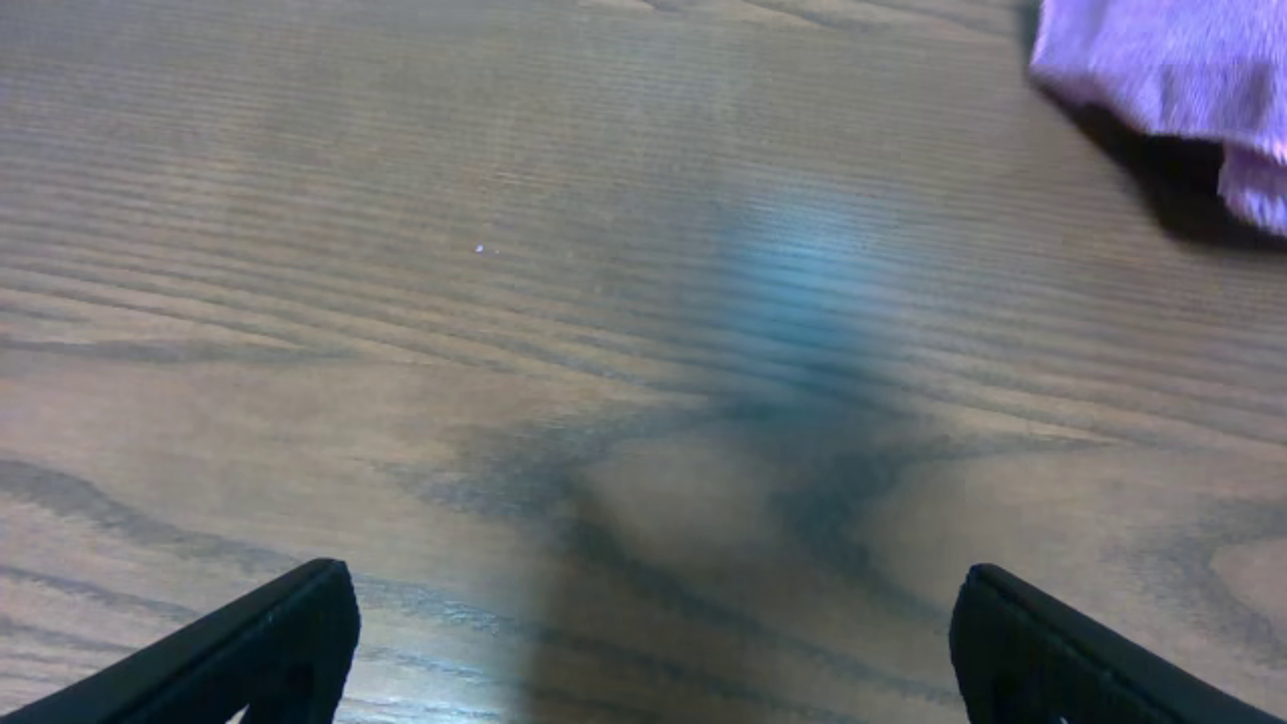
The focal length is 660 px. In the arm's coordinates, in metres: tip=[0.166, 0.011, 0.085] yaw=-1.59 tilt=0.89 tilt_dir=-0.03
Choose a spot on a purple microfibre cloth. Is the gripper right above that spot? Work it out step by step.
Purple microfibre cloth: at (1177, 61)
Spot straight below the gripper: (635, 630)
Offset right in the image ~ 0.189 m
Offset up in the image ~ 0.188 m
Image right, in the arm's axes = (cos(yaw), sin(yaw)) = (cos(-1.59), sin(-1.59)) = (-0.019, -1.000)
Image up, in the arm's axes = (-sin(yaw), cos(yaw)) = (1.000, -0.019)
Move = offset right * image right + offset up * image up = 0.189 * (-0.019, -1.000) + 0.188 * (1.000, -0.019) = (0.184, -0.193) m
Target = tip + move = (0.166, 0.011) + (0.184, -0.193) = (0.350, -0.182) m
Length of the move = sqrt(0.184**2 + (-0.193)**2) = 0.267 m
Lined up (within 0.02 m)? 0.267 >= 0.02, so no
